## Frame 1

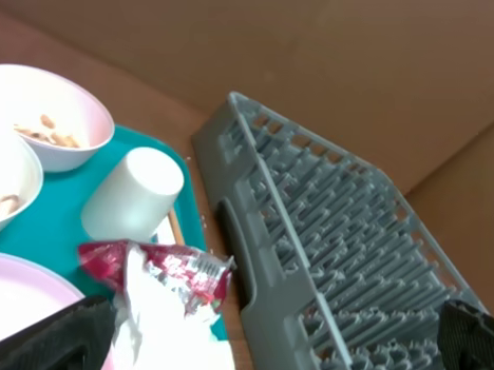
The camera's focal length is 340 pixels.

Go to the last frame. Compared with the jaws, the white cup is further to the left in the image.
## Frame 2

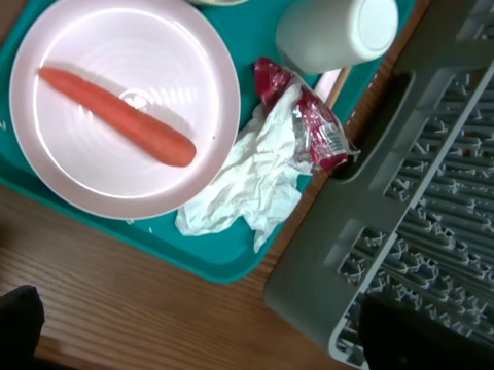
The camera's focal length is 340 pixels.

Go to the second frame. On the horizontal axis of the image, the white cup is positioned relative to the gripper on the right.
